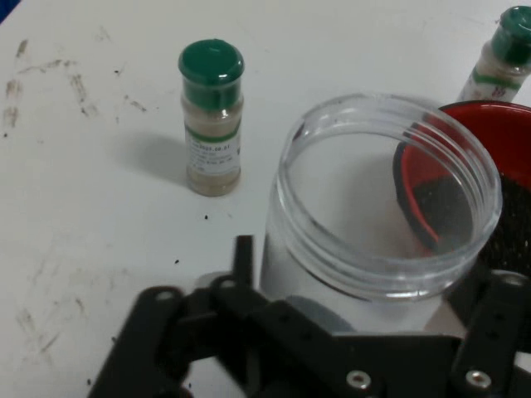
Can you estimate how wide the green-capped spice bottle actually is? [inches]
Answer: approximately 1.3 in
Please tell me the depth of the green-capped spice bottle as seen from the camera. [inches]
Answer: approximately 11.5 in
